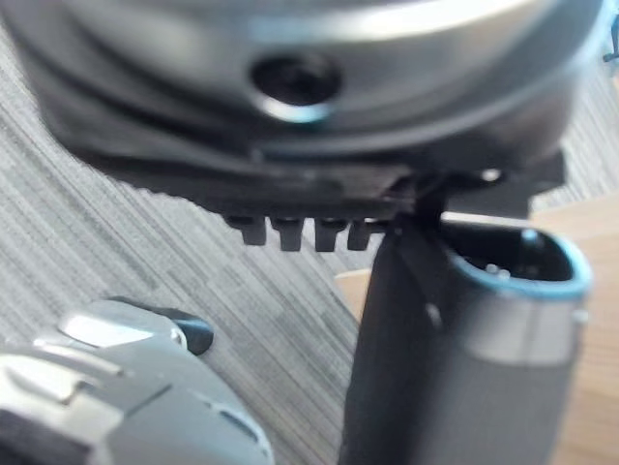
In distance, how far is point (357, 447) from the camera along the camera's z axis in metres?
0.065

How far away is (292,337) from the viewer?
0.629 m

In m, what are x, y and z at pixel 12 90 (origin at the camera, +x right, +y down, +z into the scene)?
(-0.520, -0.272, 0.461)

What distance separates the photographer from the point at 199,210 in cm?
57.7

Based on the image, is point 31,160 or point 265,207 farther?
point 31,160

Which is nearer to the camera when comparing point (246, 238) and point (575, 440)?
point (246, 238)

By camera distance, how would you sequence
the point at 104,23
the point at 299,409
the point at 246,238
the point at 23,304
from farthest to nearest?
the point at 299,409
the point at 23,304
the point at 246,238
the point at 104,23

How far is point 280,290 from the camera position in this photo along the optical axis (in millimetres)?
632

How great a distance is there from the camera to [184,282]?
54.8cm

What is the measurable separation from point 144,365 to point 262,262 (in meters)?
0.480

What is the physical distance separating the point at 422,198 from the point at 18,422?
4.50 inches

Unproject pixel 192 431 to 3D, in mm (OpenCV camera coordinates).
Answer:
(-55, 76, 122)

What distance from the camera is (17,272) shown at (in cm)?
44.2

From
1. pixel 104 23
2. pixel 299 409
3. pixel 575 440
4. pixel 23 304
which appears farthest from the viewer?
pixel 299 409

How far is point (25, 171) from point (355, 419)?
0.652 m

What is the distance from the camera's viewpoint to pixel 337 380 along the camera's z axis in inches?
26.03

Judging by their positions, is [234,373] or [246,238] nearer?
[246,238]

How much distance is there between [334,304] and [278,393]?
0.224 m

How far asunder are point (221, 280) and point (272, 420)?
11.90 inches

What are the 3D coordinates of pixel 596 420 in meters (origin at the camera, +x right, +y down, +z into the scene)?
(0.297, 0.182, 0.304)

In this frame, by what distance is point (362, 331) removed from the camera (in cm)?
7.1

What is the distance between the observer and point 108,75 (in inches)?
1.70

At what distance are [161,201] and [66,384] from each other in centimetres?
52.3
